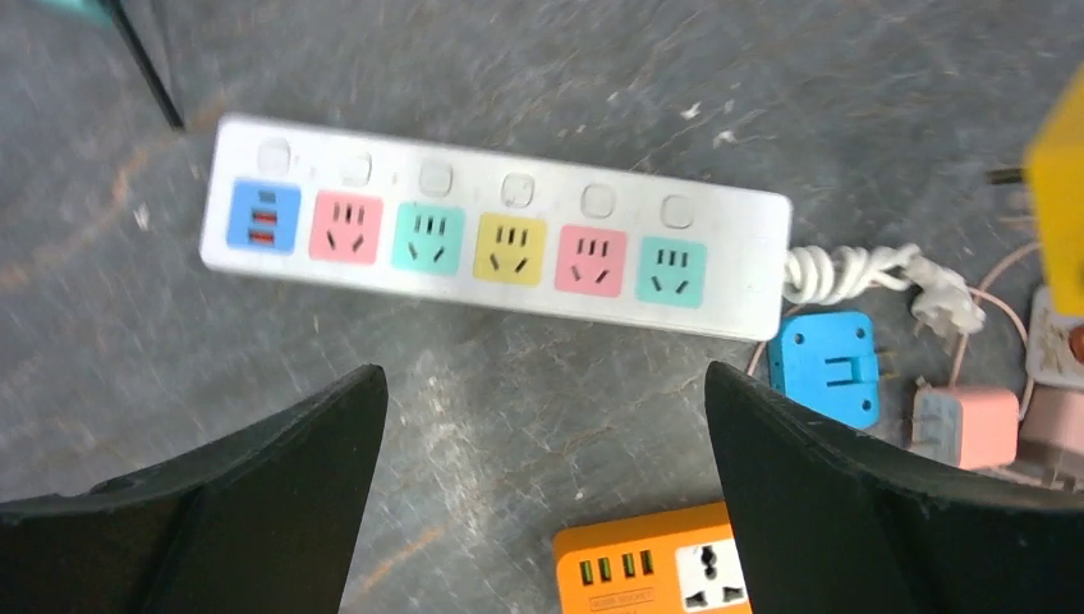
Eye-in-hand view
Considering only the image's vertical axis, the way the white power strip at pixel 356,210 lies from the orange power strip at pixel 648,563 is up.
In the photo, the orange power strip at pixel 648,563 appears, relative to the white power strip at pixel 356,210, more to the right.
